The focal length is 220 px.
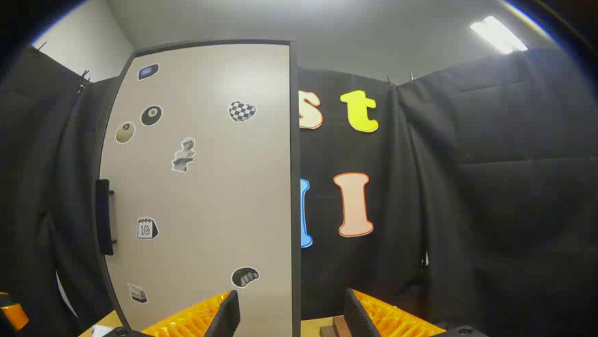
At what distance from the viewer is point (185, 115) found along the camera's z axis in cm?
34.1

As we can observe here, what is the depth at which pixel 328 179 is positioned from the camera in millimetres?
968

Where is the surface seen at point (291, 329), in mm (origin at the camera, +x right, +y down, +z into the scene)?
(-11, 343, 308)

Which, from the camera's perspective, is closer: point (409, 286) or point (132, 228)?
point (132, 228)

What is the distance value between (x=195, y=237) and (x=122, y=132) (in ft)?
0.88

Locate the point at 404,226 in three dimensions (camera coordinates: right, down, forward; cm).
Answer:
(44.2, 25.6, 79.4)

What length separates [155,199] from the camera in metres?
0.30

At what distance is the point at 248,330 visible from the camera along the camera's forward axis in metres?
0.29

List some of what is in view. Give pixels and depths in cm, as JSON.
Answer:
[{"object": "cabinet door", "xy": [202, 204], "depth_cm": 32.1}]

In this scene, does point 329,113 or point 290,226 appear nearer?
point 290,226

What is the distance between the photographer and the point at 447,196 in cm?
65.9

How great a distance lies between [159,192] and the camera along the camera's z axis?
1.003 ft

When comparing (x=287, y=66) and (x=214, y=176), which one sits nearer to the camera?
(x=214, y=176)

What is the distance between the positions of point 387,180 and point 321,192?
318 mm

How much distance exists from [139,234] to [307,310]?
0.97 m

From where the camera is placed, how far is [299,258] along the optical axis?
0.34 m

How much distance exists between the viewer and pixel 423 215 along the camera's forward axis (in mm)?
733

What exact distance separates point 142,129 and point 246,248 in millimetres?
308
